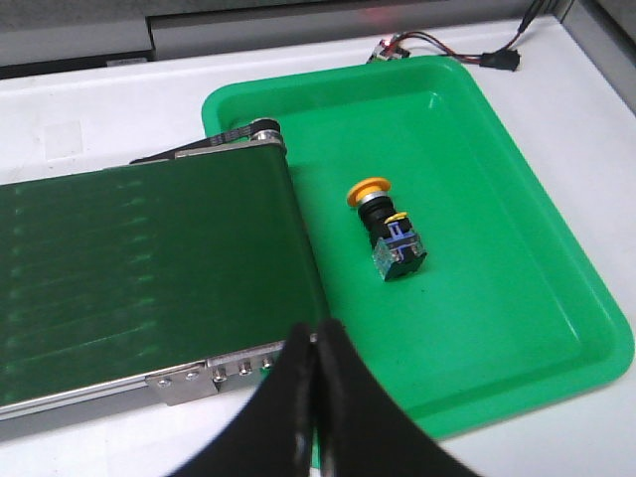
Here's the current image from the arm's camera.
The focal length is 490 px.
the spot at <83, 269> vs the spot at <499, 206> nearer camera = the spot at <83, 269>
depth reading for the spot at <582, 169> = 465mm
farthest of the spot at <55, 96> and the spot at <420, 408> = the spot at <55, 96>
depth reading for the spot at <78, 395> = 265mm
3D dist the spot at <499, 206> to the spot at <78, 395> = 352mm
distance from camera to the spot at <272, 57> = 523mm
